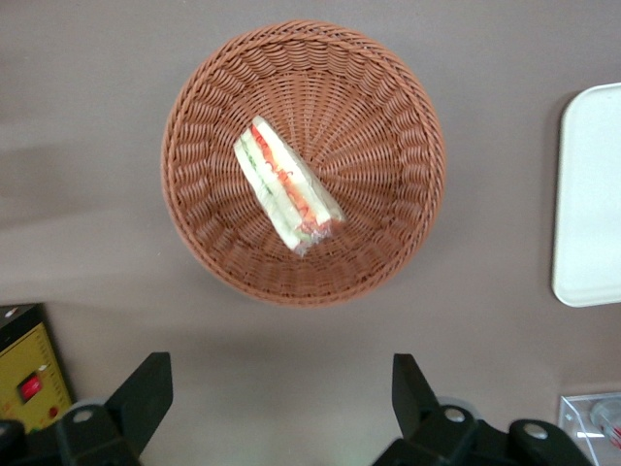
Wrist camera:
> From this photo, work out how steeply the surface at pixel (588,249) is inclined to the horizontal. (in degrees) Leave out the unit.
0
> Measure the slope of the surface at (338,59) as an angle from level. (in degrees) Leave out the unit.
66
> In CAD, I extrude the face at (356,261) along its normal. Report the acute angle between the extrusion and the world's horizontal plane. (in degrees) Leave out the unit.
33
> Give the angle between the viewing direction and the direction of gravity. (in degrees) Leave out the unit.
17
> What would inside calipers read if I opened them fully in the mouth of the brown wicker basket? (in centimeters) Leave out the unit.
27.2
